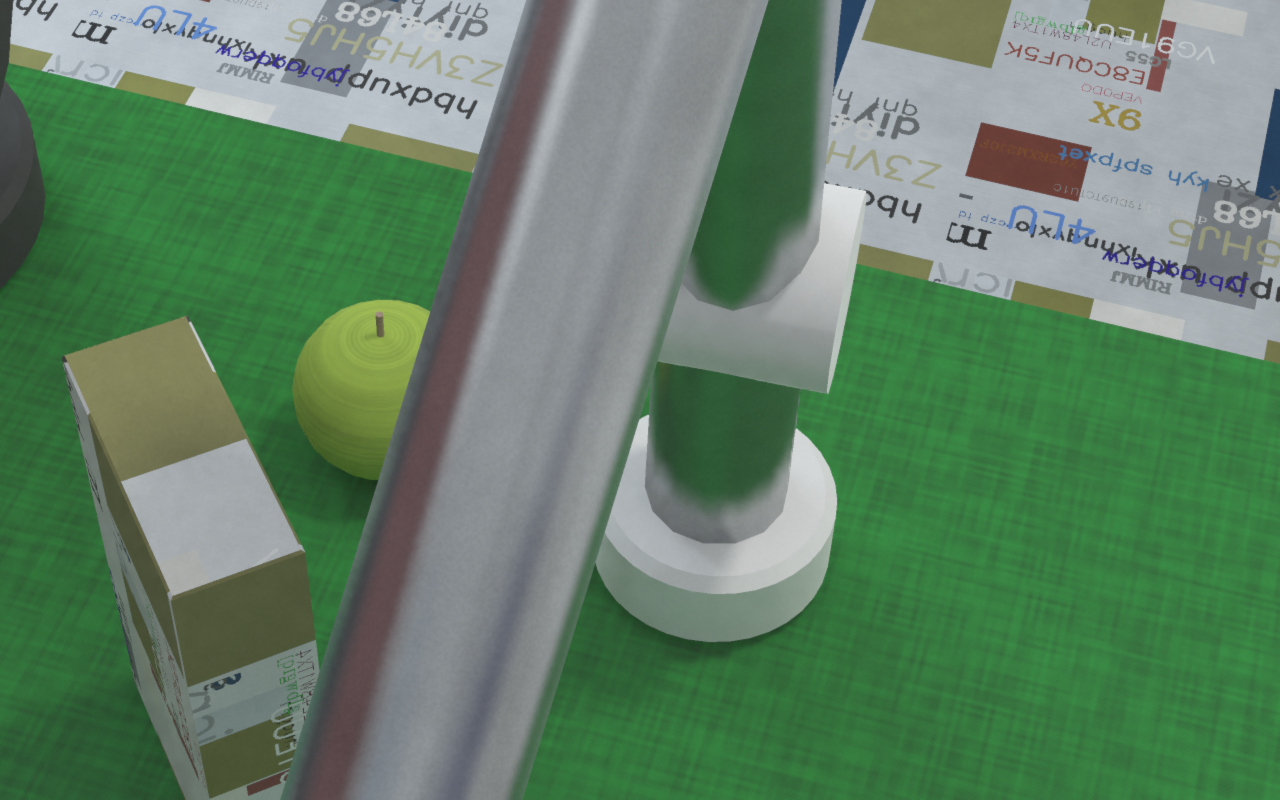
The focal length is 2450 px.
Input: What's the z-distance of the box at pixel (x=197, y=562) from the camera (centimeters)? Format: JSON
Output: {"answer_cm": 62.0}
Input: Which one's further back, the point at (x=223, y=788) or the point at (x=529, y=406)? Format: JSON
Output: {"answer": "point at (x=223, y=788)"}
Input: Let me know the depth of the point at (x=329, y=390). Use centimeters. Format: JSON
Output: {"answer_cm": 80.4}
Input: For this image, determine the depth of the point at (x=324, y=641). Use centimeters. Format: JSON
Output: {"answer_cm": 79.8}
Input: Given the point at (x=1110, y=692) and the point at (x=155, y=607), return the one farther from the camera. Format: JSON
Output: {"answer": "point at (x=1110, y=692)"}
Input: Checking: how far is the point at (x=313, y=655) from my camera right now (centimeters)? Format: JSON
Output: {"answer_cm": 65.9}
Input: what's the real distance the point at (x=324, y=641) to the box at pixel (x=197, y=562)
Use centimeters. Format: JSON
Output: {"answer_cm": 18.3}
